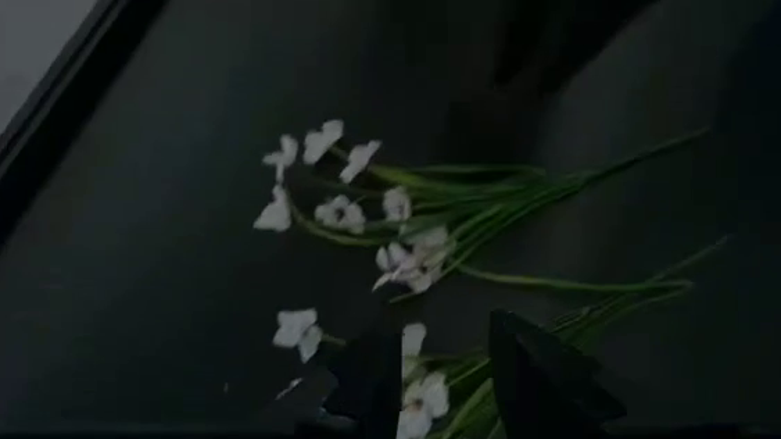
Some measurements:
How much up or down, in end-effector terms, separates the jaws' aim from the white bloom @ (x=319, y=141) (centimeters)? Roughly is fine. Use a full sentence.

The TCP, moving up or down in the tool frame to center on the white bloom @ (x=319, y=141), needs to go 2 centimetres up.

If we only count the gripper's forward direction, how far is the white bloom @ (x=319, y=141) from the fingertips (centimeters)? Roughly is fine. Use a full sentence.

The gripper's remaining advance to be level with the white bloom @ (x=319, y=141) is 27 centimetres.

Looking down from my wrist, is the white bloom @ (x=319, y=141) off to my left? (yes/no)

yes

